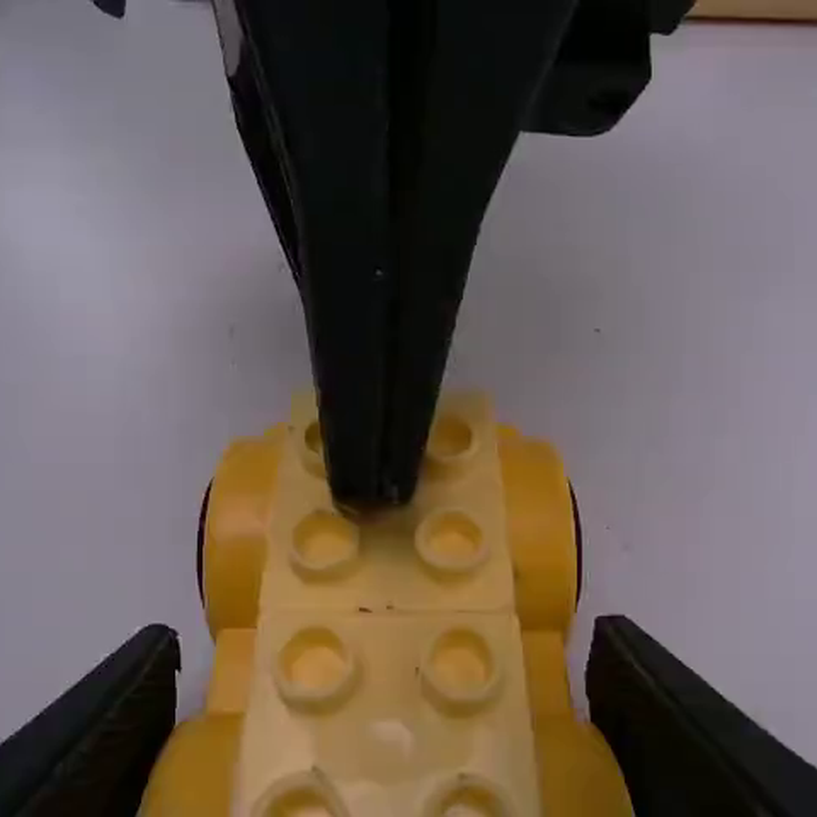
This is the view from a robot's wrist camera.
Give the lateral move that would center the gripper on the small yellow plastic block at 383,715. (in centimeters) Use signs: + is right.
-0.1
